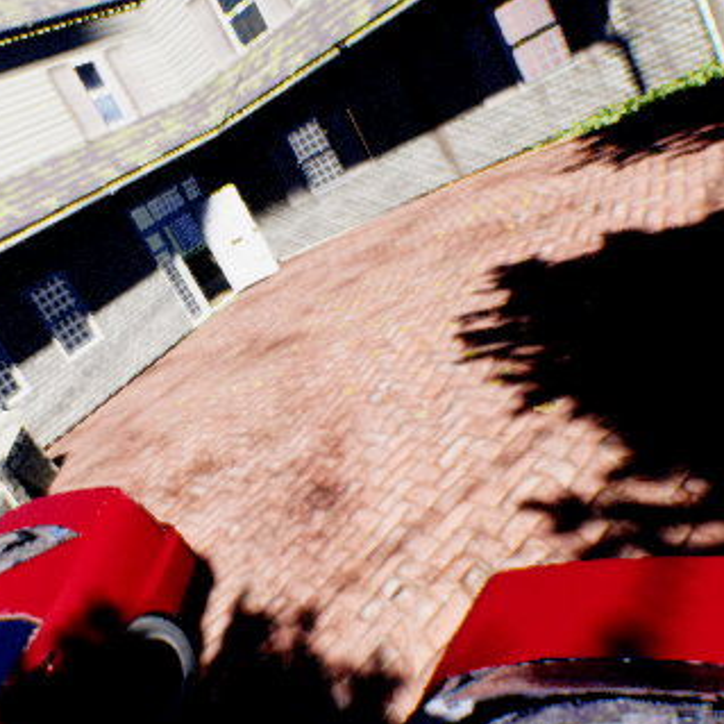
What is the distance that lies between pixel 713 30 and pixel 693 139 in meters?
3.95

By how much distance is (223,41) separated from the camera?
16.0 metres

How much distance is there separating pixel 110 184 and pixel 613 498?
38.0 ft

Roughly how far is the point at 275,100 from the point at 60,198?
5.94 metres

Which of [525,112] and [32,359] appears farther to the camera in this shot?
[525,112]

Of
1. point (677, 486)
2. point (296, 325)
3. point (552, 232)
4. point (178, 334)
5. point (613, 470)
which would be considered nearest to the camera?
point (677, 486)

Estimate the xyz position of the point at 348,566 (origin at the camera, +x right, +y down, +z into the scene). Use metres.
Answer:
(-0.11, 1.30, 4.67)

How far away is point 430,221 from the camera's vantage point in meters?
12.9

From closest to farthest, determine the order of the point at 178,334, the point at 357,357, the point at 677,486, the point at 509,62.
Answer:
the point at 677,486
the point at 357,357
the point at 509,62
the point at 178,334

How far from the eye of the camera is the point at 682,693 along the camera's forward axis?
5.93ft

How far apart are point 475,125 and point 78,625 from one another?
518 inches

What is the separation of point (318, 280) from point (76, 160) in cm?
545

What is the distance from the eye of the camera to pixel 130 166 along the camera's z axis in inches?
541

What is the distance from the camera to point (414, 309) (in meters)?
8.19

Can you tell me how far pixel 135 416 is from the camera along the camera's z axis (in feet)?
35.1

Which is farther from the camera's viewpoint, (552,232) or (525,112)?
(525,112)

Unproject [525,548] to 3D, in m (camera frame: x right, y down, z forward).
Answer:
(0.85, 1.02, 4.19)

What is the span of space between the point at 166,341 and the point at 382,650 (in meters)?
12.0

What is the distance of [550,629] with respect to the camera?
2.20 m

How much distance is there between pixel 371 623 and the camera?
4.21 metres

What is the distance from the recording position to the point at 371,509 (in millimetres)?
5034

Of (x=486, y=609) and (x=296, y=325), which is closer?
(x=486, y=609)

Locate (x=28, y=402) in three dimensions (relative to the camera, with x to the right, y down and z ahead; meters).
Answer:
(-5.98, 0.73, 12.11)
